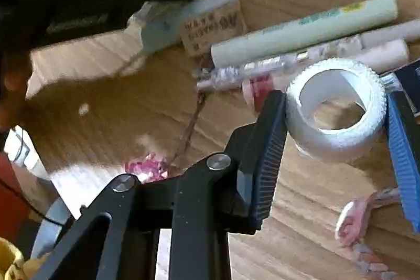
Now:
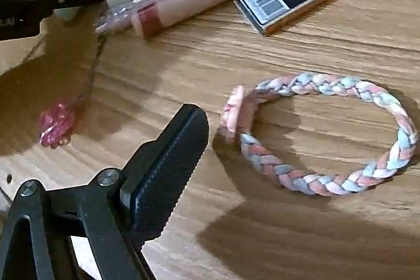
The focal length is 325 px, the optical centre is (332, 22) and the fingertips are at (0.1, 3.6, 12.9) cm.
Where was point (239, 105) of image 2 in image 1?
[361, 217]
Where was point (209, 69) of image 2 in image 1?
[324, 160]
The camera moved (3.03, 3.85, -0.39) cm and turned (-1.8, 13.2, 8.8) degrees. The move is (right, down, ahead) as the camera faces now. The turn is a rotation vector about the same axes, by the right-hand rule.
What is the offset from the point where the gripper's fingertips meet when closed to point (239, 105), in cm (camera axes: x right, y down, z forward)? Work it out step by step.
Match in image 1: (361, 217)
Lens distortion: too large to triangulate
Depth by eye ≈ 11.1 cm
Right of the camera ≈ -3.3 cm
Down from the camera ≈ 3.0 cm
From the fingertips = (right, down, depth) - fingertips = (-3.3, 3.0, 11.1) - (0.1, 3.6, 12.9) = (-3.4, -0.6, -1.8) cm
Is that point where the fingertips would close? maybe
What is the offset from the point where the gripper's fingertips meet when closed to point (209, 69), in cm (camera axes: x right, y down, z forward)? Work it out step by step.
Match in image 1: (324, 160)
Lens distortion: large, but it has little effect on this depth
Corrected for the turn = (324, 160) rotated by (1.8, -13.2, -8.8) degrees = (269, 157)
Disparity in y = 157 - 69 = 88 px
Pixels from centre = 157 - 22 = 135 px
Depth = (focal length · move down - pixels from centre · move ahead) / disparity = (325 · 3.85 - 135 · (-0.39)) / 88 = (1251.25 - (-52.65)) / 88 = 1303.9 / 88 = 14.8 cm
Right of the camera ≈ -6.0 cm
Down from the camera ≈ 2.3 cm
From the fingertips = (right, down, depth) - fingertips = (-6.0, 2.3, 14.8) - (0.1, 3.6, 12.9) = (-6.1, -1.3, 1.9) cm
Is that point where the fingertips would close? no
